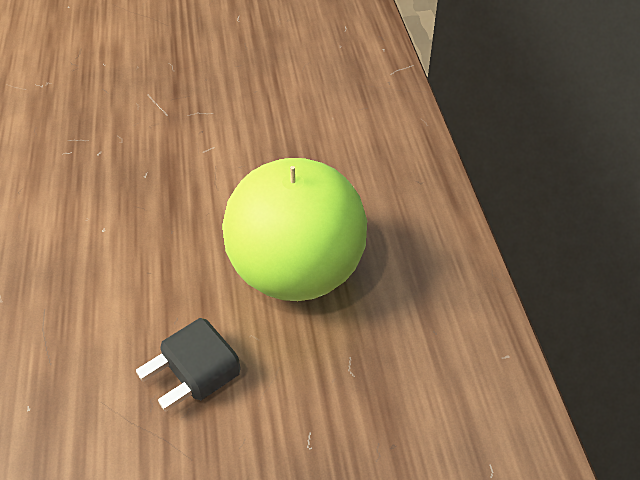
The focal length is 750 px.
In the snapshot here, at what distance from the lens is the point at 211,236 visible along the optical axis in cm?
46.1

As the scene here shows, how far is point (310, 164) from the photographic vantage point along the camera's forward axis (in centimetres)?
40.0

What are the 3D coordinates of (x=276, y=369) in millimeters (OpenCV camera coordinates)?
(-23, 69, 399)

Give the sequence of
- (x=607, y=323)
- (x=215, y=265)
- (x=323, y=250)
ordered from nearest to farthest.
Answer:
(x=323, y=250) < (x=215, y=265) < (x=607, y=323)

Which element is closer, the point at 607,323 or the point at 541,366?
the point at 541,366

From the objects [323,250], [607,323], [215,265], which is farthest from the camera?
[607,323]

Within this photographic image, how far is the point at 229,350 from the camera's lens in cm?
38.3

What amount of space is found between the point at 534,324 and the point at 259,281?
0.922 meters

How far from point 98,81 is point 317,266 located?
279mm

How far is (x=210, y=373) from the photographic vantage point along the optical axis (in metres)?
0.376

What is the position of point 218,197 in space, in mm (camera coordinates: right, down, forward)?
(-66, -27, 483)

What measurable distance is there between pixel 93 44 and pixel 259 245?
12.03 inches

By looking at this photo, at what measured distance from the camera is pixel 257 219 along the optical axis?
0.380 metres

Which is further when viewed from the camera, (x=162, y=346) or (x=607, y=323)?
(x=607, y=323)

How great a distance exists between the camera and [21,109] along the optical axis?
542mm

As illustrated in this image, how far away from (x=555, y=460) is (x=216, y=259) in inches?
8.60

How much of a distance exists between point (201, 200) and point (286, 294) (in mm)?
116

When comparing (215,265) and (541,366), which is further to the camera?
(215,265)

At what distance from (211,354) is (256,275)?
47 mm

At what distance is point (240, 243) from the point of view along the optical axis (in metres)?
0.388

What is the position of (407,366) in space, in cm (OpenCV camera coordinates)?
(4.7, 6.8, 40.0)

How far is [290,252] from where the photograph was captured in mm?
378

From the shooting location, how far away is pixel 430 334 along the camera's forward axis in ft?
1.356
